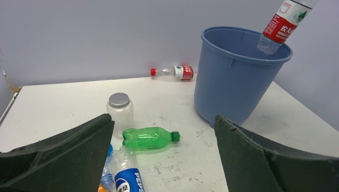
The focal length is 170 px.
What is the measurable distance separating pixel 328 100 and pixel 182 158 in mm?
662

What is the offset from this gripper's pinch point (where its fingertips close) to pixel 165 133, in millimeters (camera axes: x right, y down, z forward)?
(-5, 82, 343)

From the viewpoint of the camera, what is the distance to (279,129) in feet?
1.991

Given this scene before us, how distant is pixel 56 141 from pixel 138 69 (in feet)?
2.270

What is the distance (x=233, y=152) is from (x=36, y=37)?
711 mm

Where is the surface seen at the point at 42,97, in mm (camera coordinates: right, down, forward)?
(-454, -4, 616)

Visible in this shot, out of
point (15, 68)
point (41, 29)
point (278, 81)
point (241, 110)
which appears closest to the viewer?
point (241, 110)

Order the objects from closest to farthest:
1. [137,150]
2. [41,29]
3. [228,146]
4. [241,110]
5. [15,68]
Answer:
[228,146], [137,150], [241,110], [41,29], [15,68]

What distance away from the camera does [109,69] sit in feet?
2.358

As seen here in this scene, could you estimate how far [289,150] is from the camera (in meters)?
0.074

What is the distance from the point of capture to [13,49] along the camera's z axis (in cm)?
57.4

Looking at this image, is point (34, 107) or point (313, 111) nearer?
point (34, 107)

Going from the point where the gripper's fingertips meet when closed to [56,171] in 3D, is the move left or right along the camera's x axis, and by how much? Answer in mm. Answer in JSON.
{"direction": "left", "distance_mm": 44}

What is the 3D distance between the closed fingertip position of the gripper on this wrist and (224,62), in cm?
32.6

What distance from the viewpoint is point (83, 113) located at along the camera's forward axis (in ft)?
1.888

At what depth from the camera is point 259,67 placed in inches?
15.82

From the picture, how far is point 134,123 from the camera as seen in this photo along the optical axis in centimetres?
56.5

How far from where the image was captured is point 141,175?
43.5 centimetres

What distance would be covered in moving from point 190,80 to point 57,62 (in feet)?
1.781

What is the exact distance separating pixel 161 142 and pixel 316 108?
709 mm

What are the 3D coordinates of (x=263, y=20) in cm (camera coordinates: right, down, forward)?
(42.5, -34.9, 77.1)

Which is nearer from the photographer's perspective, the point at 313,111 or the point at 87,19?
the point at 87,19

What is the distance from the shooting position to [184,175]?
1.467 ft

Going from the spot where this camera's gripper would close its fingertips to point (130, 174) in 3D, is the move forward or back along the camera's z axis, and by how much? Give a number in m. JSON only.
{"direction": "forward", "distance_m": 0.229}

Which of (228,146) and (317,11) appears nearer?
(228,146)

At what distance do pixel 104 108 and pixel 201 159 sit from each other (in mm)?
365

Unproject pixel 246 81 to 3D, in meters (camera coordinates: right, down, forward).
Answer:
(0.196, -0.042, 0.432)
